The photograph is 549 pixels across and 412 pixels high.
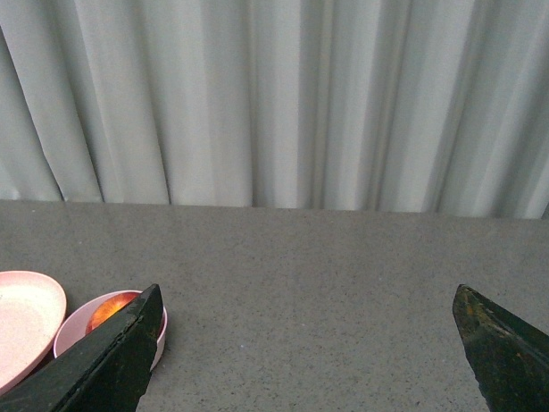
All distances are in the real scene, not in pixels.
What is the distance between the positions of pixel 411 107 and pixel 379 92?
69mm

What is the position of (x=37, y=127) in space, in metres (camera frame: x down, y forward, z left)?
(-0.144, 0.644, 0.434)

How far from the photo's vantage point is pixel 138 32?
1.895 feet

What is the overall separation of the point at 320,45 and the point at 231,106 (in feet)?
0.61

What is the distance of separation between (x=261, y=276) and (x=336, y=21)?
0.44 metres

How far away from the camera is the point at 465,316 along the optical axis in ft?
0.31

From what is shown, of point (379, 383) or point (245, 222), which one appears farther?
point (245, 222)

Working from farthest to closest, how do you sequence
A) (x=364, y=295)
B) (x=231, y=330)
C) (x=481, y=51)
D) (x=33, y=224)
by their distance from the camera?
(x=33, y=224) > (x=481, y=51) > (x=364, y=295) > (x=231, y=330)

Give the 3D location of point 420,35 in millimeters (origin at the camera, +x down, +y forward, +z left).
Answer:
(-284, 595, -242)

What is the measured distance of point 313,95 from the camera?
2.127 ft

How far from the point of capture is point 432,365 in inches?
16.00

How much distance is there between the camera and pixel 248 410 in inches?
14.09

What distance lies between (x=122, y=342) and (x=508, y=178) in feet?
2.62

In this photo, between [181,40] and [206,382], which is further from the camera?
[181,40]

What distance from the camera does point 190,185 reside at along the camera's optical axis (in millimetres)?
722

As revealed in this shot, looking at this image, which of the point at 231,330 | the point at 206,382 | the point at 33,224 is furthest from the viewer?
the point at 33,224

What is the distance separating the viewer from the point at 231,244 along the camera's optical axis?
0.62 meters

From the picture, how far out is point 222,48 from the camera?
582 millimetres

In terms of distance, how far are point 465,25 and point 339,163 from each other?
0.30m

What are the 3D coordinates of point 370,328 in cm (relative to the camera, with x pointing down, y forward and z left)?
(15.8, 45.5, -12.4)

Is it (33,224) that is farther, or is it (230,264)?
(33,224)

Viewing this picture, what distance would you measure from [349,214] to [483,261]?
0.816 ft

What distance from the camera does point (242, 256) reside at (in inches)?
23.15
